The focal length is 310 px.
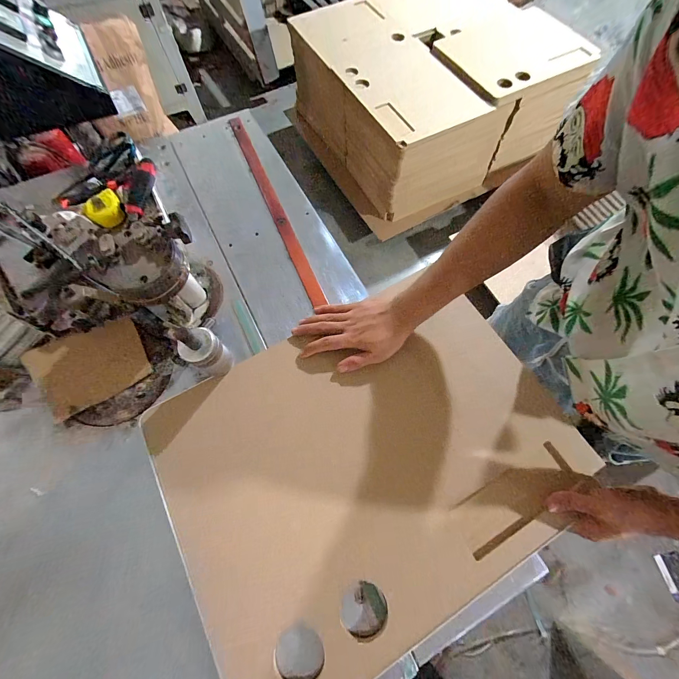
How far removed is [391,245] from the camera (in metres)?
1.649

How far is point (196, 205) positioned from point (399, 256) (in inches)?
48.40

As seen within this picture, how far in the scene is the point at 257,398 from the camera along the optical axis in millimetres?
526

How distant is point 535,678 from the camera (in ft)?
3.196

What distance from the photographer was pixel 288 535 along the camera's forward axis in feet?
1.431

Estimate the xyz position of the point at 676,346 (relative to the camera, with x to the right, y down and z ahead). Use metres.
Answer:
(0.243, 0.005, 0.221)

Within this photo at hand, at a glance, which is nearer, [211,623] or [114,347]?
[211,623]

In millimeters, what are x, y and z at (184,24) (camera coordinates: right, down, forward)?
(-950, -1934, 1876)

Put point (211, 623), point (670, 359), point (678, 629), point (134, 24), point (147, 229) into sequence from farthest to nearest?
point (134, 24), point (678, 629), point (147, 229), point (211, 623), point (670, 359)

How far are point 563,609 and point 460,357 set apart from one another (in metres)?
1.175

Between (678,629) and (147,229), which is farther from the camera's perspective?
(678,629)

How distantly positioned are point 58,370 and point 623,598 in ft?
5.843

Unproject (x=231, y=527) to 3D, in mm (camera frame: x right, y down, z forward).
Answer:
(-151, 263, 428)

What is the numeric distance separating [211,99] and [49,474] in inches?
82.31

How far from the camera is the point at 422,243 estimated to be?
5.536ft

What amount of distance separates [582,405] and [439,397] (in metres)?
0.191

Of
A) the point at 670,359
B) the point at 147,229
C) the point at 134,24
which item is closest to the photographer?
the point at 670,359

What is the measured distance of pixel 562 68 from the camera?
1262 millimetres

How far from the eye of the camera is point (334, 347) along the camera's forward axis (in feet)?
1.691

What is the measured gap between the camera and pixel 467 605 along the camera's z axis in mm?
403

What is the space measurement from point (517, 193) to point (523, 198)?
1.0 centimetres

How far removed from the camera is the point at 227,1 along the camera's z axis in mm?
1514

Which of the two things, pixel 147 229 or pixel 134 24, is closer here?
pixel 147 229
